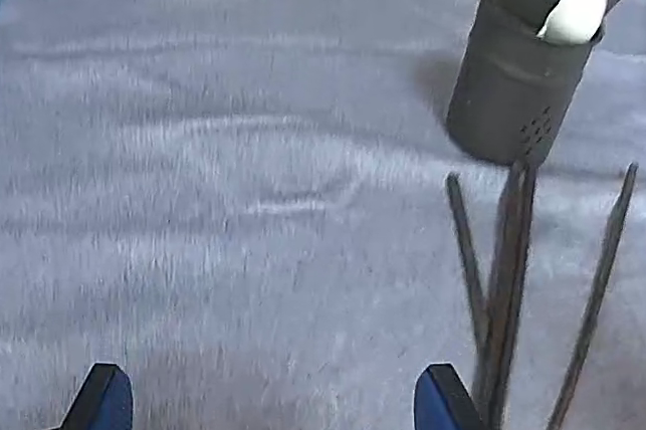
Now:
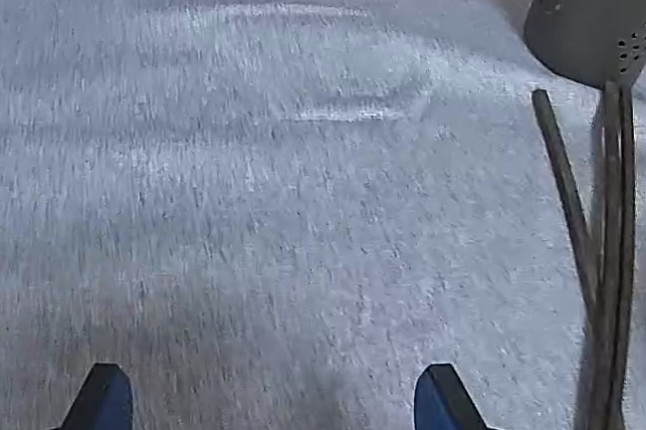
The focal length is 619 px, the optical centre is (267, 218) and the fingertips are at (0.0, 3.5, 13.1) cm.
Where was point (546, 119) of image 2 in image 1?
[456, 200]
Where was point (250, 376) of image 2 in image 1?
[206, 413]
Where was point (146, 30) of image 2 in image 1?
[128, 141]
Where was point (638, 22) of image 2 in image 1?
[538, 110]
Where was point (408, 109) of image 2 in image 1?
[337, 200]
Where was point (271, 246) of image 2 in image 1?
[222, 313]
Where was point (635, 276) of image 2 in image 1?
[522, 327]
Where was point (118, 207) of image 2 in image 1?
[107, 285]
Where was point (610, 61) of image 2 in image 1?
[516, 145]
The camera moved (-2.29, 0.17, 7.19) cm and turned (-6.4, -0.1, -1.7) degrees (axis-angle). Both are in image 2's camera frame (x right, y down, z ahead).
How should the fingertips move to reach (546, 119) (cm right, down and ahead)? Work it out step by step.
Same point in image 1: (456, 200)
Lens distortion: too large to triangulate
Depth by eye ≈ 27.2 cm
Right of the camera ≈ 13.4 cm
Down from the camera ≈ -4.7 cm
Offset = (right, down, depth) - fingertips = (13.4, -4.7, 27.2) - (0.0, 3.5, 13.1) = (13.4, -8.2, 14.1) cm
If I closed now, would that point be between the fingertips? no
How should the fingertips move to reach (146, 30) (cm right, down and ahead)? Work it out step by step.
Same point in image 1: (128, 141)
Lens distortion: too large to triangulate
Depth by eye ≈ 28.5 cm
Right of the camera ≈ -5.8 cm
Down from the camera ≈ -9.1 cm
Offset = (right, down, depth) - fingertips = (-5.8, -9.1, 28.5) - (0.0, 3.5, 13.1) = (-5.8, -12.6, 15.4) cm
If I closed now, would that point be between the fingertips? no
